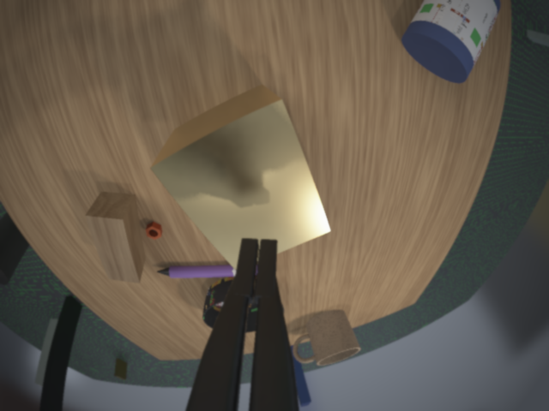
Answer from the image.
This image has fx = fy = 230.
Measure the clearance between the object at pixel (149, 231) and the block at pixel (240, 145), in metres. 0.070 metres
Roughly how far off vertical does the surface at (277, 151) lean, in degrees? 90°
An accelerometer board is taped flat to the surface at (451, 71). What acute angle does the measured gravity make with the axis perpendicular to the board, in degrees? 90°
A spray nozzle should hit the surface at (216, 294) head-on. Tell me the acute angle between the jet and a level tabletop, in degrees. 9°
